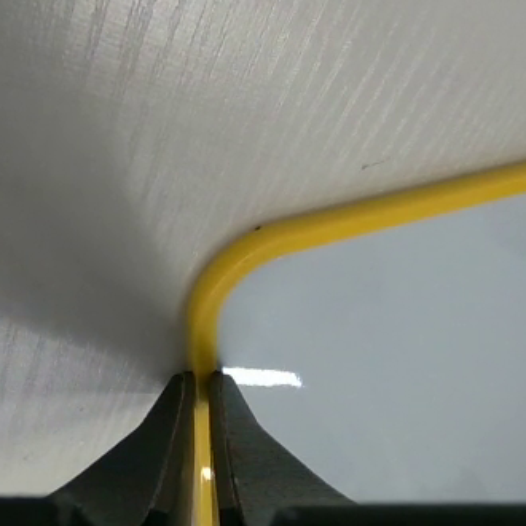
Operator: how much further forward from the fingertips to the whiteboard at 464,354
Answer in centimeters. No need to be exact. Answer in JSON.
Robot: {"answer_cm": 2}
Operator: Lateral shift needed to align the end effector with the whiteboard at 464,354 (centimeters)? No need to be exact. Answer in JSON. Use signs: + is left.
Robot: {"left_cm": -8}
